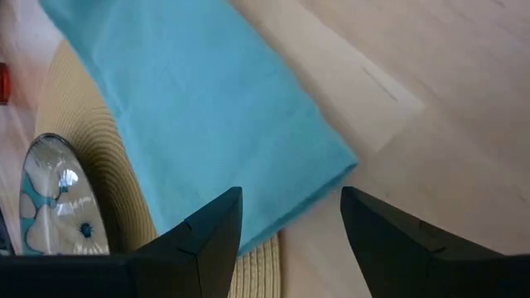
**What is the full left/right, up/down, forward/back move of the jaws toward the light-blue cloth napkin at (224, 127)?**
3.4 cm left / 1.6 cm up / 4.5 cm forward.

